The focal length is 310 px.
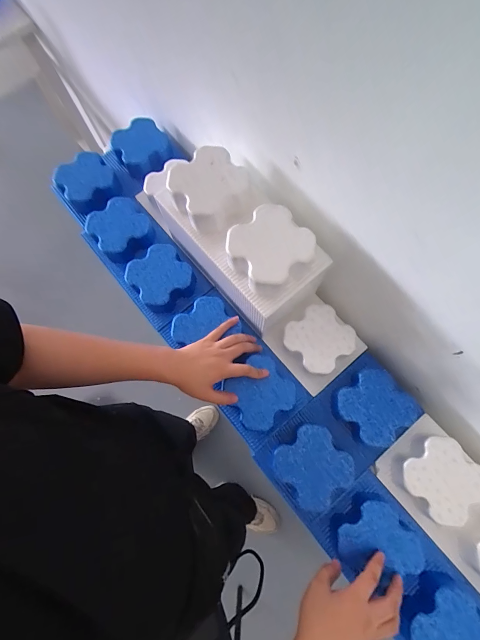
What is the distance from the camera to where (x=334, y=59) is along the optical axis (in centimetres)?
56.2

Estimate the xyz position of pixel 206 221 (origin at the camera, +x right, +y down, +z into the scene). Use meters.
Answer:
(-0.055, -0.160, 0.499)

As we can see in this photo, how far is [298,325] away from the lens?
1.914 feet

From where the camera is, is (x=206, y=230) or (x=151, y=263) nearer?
(x=206, y=230)

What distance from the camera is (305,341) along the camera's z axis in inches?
22.26

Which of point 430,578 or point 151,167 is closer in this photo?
point 430,578

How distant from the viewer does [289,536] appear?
139.1 cm

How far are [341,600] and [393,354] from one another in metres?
0.395

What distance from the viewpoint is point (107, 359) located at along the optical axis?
18.37 inches

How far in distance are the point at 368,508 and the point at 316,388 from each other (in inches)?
8.16

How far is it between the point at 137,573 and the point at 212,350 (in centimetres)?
34.0

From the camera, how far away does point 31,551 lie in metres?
0.421

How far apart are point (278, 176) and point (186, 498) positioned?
551 mm

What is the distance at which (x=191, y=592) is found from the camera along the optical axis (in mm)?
436

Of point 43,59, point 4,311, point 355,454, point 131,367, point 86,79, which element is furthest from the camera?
point 43,59

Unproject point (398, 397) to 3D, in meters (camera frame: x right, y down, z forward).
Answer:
(0.278, 0.134, 0.537)

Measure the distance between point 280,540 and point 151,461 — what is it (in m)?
1.210

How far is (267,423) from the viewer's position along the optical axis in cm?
53.7

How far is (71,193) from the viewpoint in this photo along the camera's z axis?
0.658 meters

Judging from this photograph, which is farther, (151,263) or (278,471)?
(151,263)

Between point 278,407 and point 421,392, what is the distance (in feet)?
0.946

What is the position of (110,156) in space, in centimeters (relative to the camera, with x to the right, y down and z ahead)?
(-30.0, -37.7, 70.9)

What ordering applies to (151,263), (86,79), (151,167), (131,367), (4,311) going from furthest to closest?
(86,79) > (151,167) > (151,263) > (131,367) > (4,311)
